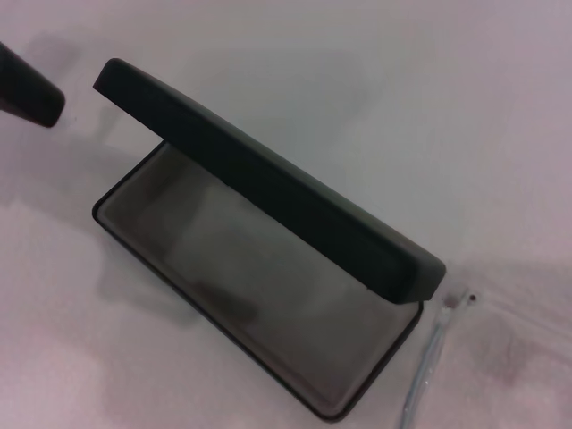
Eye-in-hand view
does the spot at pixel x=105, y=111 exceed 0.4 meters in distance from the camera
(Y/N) N
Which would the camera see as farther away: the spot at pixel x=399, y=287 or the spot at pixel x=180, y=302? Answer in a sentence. For the spot at pixel x=399, y=287 versus the spot at pixel x=180, y=302, the deeper object is the spot at pixel x=180, y=302.
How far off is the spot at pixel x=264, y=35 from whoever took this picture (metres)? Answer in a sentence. In this image, the depth of the spot at pixel x=264, y=35 is roughly 0.341 meters.
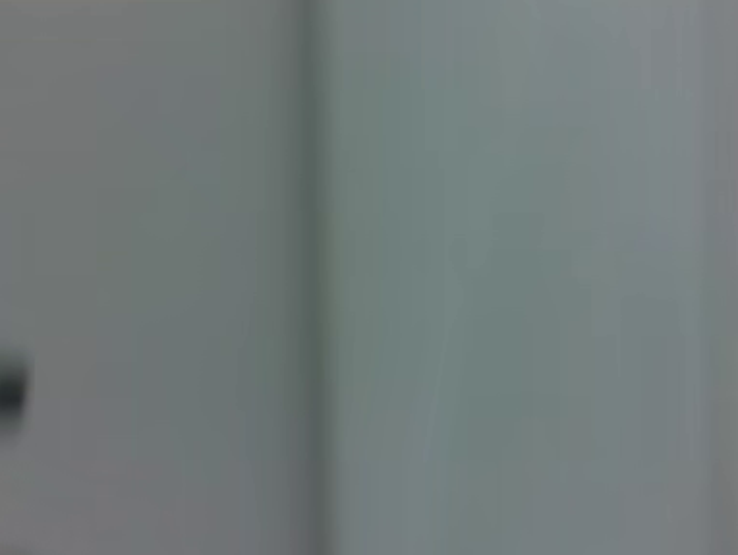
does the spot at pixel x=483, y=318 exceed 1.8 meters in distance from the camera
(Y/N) N
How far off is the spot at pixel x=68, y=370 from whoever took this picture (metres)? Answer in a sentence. In this image, the depth of the spot at pixel x=68, y=370 is roughly 0.820 meters.
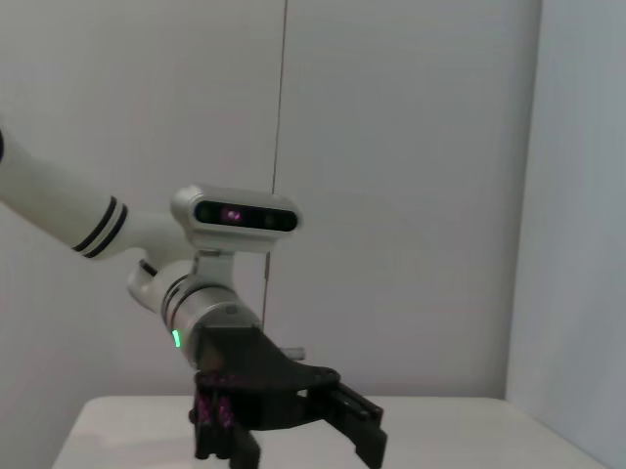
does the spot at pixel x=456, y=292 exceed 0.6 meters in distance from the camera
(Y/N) Y
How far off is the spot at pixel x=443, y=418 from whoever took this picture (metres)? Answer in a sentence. In this image, the depth of the spot at pixel x=443, y=418 is roughly 0.794 meters.
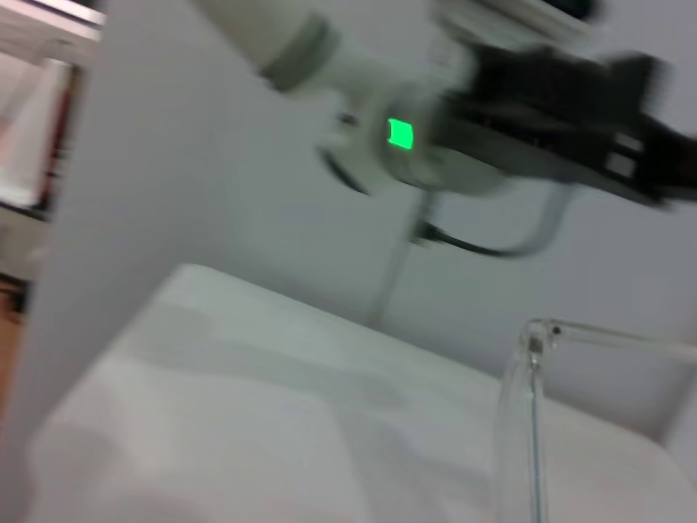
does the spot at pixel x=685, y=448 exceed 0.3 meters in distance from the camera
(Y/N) Y
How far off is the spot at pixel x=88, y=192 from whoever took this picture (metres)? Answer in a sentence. In this image, the depth of the spot at pixel x=88, y=192 is roughly 0.760 meters.
